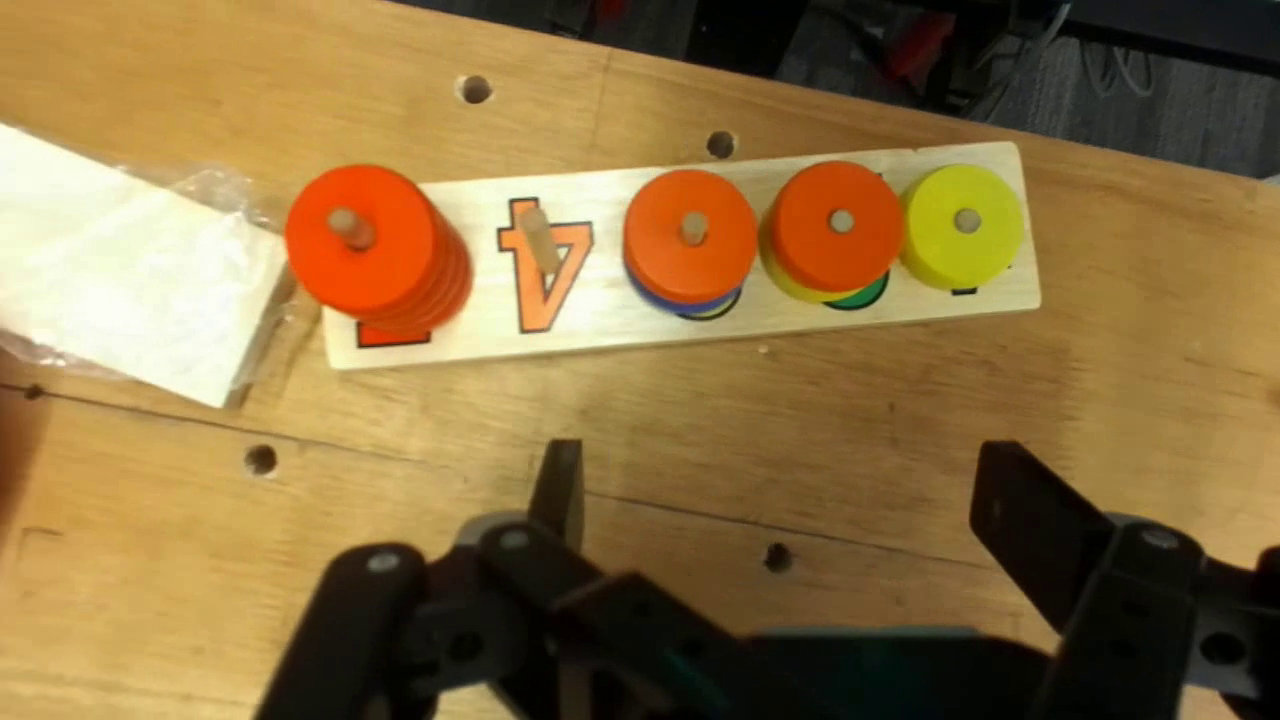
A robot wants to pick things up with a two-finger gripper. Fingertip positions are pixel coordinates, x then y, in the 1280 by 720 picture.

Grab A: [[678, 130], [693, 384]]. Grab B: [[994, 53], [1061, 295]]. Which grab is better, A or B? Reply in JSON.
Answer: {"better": "A", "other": "slips"}

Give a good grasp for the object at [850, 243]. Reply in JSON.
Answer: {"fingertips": [[677, 157], [697, 356]]}

